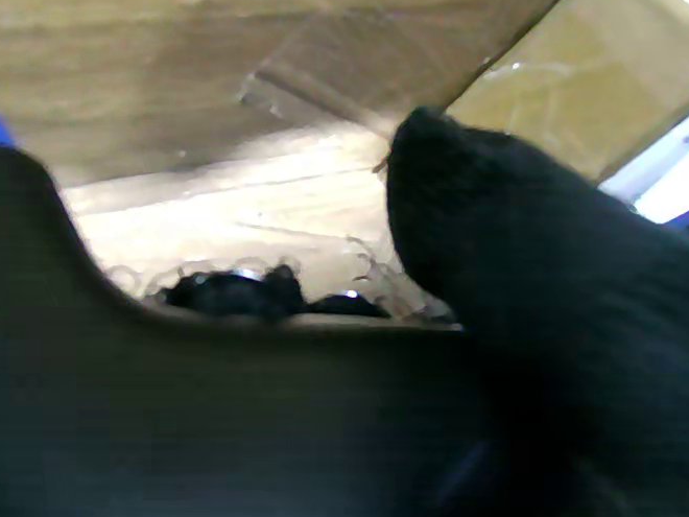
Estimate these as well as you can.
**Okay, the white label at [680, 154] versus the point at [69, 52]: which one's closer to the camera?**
the point at [69, 52]

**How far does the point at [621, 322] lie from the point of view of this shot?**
about 7.2 cm

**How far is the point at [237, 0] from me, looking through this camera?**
about 9.7 cm

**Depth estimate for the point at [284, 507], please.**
about 6.3 cm

